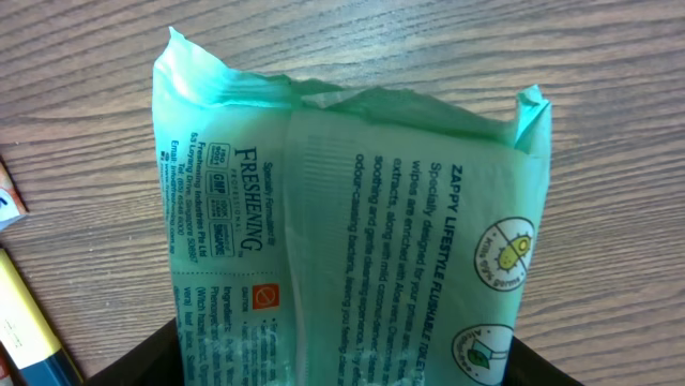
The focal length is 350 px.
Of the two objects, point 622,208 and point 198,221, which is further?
point 622,208

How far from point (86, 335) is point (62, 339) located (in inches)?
0.68

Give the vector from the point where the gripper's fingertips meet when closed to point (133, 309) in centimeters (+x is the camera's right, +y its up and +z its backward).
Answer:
(-13.5, -4.2, -13.0)

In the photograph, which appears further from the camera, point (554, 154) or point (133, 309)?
point (133, 309)

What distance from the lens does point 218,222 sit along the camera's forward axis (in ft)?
0.206

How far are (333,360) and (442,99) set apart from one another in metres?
0.158

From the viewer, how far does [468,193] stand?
0.184ft

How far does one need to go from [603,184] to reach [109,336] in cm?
32.1

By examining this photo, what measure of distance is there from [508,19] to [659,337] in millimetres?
210

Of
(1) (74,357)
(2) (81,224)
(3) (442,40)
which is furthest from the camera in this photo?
(1) (74,357)

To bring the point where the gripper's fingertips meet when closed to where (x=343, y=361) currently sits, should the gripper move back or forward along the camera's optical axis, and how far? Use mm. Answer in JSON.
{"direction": "back", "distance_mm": 27}

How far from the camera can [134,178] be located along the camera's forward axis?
207 millimetres

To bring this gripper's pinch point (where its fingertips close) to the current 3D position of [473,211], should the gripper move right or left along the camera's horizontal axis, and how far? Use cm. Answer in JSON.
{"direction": "right", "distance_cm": 2.2}

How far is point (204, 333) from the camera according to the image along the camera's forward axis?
0.068 meters

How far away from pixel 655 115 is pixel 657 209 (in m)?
0.053

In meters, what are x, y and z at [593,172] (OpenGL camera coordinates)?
(0.142, 0.011, -0.193)

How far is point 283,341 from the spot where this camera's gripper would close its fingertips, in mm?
28

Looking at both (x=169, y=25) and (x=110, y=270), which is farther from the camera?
(x=110, y=270)

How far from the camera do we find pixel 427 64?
0.610ft

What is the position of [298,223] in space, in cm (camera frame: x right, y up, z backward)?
(-0.7, -0.6, -6.2)

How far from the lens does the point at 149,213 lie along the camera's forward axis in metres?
0.211

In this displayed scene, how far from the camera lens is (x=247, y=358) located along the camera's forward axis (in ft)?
0.228

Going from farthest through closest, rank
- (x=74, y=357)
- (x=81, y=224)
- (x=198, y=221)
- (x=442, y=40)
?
1. (x=74, y=357)
2. (x=81, y=224)
3. (x=442, y=40)
4. (x=198, y=221)

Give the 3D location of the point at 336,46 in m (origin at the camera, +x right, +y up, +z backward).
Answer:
(-0.002, 0.078, -0.186)

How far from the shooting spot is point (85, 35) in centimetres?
19.1

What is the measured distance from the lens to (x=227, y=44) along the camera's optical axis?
0.619 feet

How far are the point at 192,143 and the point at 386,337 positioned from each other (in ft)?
0.165
